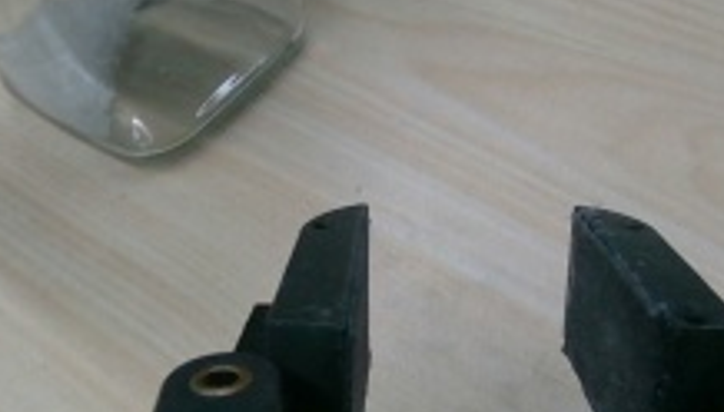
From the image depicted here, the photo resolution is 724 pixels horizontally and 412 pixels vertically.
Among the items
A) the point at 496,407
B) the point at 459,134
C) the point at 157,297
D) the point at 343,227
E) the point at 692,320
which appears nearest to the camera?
the point at 692,320

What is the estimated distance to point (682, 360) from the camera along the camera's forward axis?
7.0cm

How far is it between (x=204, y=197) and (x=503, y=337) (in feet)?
0.275

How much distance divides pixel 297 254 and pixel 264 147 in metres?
0.111

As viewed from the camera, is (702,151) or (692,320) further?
(702,151)

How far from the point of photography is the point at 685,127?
0.184 m

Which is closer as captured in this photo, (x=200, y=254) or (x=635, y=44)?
(x=200, y=254)

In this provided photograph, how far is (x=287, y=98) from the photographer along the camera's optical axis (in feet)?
0.678

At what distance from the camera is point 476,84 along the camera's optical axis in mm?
202

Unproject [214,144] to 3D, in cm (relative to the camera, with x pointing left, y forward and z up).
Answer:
(4.0, 19.9, 1.7)

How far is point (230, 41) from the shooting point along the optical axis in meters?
0.224

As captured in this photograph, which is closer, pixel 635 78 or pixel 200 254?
pixel 200 254

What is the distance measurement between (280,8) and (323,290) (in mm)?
169

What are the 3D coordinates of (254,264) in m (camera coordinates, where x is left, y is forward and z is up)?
(0.025, 0.173, -0.014)

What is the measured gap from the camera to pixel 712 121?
18.5cm

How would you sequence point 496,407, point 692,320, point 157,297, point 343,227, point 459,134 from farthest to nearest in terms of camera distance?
1. point 459,134
2. point 157,297
3. point 496,407
4. point 343,227
5. point 692,320

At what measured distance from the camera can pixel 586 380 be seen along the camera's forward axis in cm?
9.4

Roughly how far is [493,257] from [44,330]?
0.104 meters

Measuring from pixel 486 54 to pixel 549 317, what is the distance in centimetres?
8.7

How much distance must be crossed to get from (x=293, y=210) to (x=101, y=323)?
5.2cm

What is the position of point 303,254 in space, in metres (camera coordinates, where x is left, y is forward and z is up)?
(0.007, 0.088, -0.006)

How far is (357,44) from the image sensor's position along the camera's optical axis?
8.56 inches

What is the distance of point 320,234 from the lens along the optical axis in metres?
0.094
